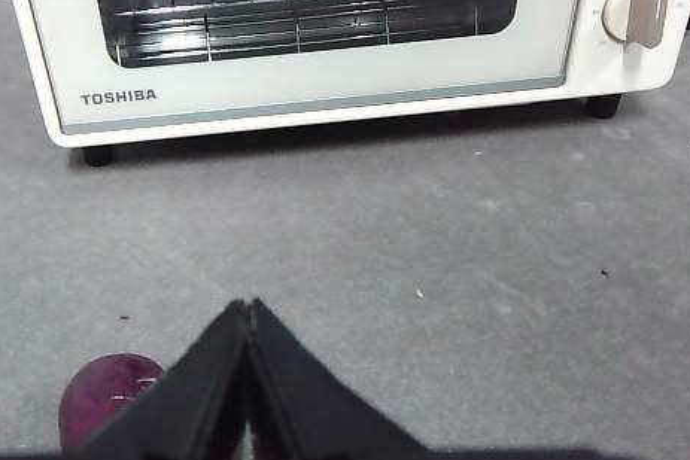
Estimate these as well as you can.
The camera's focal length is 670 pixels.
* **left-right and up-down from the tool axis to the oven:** Right by 11.3 centimeters; up by 3.6 centimeters
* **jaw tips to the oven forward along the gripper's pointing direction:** 27.0 centimeters
